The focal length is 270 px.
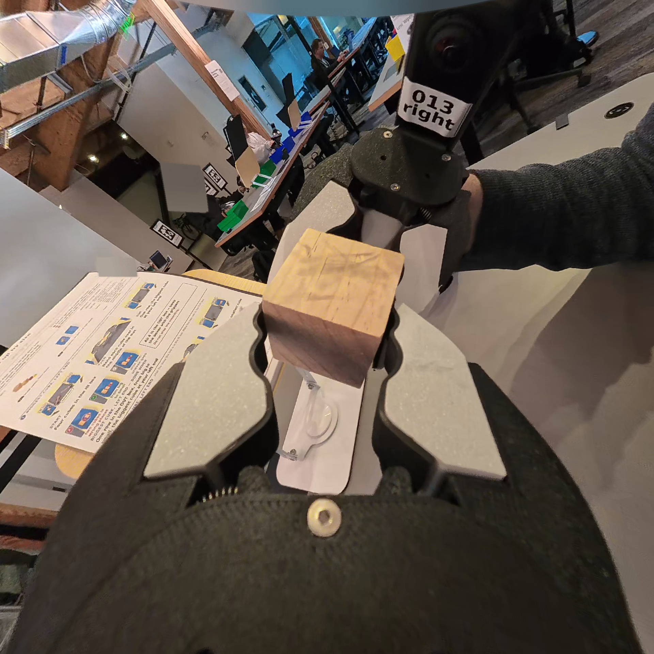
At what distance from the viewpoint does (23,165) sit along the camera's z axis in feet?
15.804

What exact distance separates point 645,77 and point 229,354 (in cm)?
83.7

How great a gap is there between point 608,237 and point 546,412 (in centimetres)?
19.1

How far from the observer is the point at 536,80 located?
1858 millimetres

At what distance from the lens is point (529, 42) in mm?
1764

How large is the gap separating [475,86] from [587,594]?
18.6cm

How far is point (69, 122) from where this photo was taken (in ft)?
14.627

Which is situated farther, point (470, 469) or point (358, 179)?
point (358, 179)

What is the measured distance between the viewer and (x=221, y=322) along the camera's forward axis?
442mm

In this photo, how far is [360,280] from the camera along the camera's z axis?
11.9 cm

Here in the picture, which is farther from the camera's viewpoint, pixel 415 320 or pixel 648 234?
pixel 648 234

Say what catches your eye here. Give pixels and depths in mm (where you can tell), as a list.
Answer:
- printed instruction sheet (99,354): 400 mm
- clear fitting (318,435)
- grey bench (566,318): 350 mm

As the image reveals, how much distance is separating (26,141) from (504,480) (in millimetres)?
7571

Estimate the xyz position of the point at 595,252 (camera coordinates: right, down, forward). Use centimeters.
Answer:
(27.3, -7.6, 27.9)

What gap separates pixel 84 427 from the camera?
0.343 m

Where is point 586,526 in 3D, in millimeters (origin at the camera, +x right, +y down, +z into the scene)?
(49, 37, 52)

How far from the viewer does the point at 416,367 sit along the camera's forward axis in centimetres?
8.7

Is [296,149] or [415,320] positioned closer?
[415,320]
